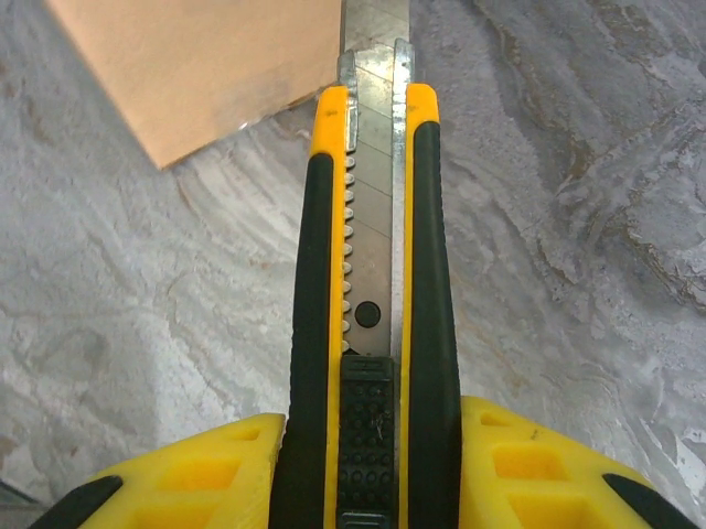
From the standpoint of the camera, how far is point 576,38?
0.327 metres

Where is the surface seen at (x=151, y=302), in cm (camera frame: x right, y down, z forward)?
(-11.9, 2.2, 25.2)

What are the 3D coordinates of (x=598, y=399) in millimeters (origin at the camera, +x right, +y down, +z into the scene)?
(162, 90, 284)

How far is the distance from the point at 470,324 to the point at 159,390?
19.3cm

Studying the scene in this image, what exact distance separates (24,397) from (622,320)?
1.226 feet

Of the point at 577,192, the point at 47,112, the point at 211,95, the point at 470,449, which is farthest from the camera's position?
the point at 577,192

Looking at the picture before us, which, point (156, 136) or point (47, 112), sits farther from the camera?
point (47, 112)

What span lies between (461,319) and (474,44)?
20.0 cm

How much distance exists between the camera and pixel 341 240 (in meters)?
0.087

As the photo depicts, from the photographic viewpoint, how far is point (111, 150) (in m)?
0.262

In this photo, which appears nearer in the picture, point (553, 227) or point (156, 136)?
point (156, 136)

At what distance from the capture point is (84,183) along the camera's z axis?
0.842 ft

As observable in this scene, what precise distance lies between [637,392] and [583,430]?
0.158 feet

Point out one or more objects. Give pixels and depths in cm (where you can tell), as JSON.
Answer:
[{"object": "cardboard box", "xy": [211, 66]}, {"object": "utility knife", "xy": [370, 277], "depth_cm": 8.8}]

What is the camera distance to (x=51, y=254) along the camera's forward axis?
24.8 cm

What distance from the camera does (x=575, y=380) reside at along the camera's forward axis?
0.284 metres

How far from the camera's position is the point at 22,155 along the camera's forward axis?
0.254 meters

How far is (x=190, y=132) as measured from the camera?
0.246 metres
